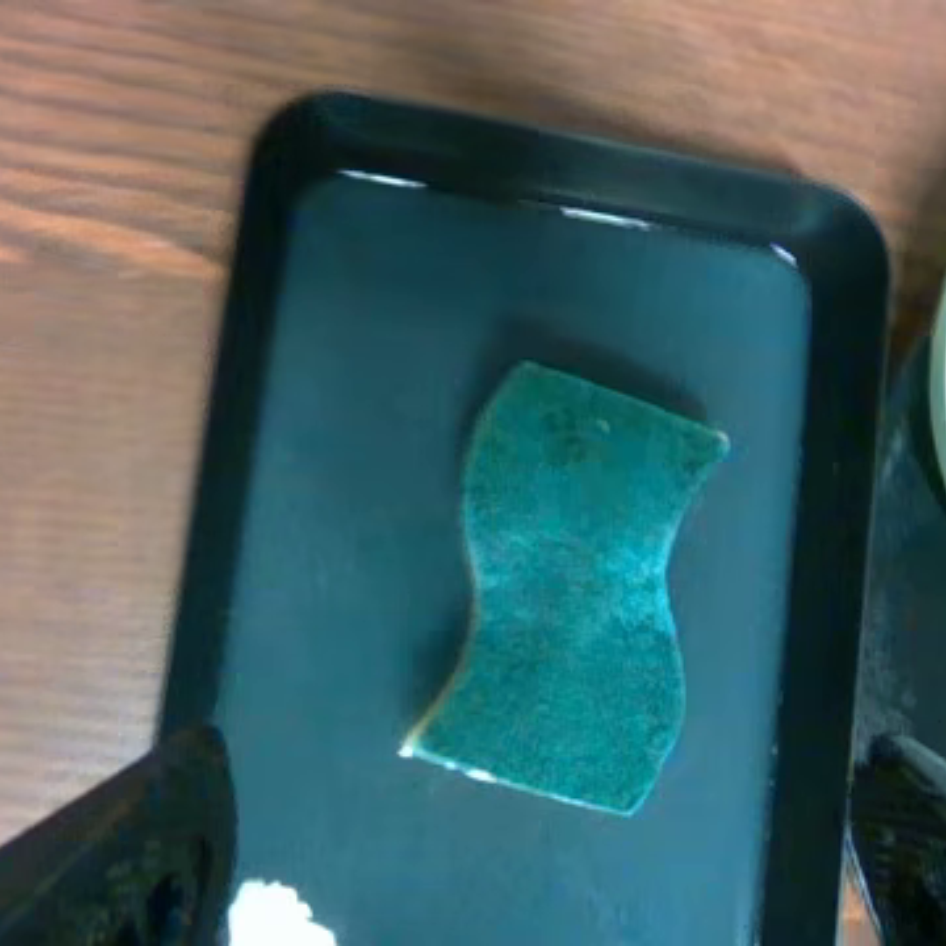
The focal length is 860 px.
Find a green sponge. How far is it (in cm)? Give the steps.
Location: (553, 721)
Edges: (531, 789), (616, 393)
Apparent span = √((616 - 531)² + (789 - 393)²) = 405 px
Real span ≈ 11.4 cm
Distance = focal length · real span / apparent span = 860 · 11.4 / 405 = 24.2 cm
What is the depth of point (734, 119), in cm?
29.2
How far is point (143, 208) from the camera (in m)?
0.256
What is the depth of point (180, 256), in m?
0.257
